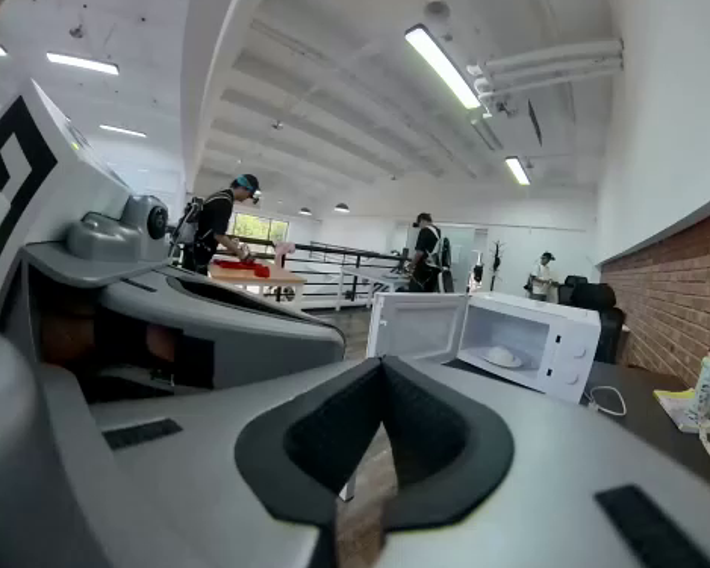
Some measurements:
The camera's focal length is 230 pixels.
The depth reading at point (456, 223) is 5.02m.
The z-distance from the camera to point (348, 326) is 3.24m.
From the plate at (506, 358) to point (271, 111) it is 4.94m.
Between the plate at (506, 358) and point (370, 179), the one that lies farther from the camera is point (370, 179).
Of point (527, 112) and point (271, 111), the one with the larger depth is point (271, 111).
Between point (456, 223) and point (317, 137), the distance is 3.76m.
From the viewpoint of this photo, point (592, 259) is 3.00m away.
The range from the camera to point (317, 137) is 4.14m.
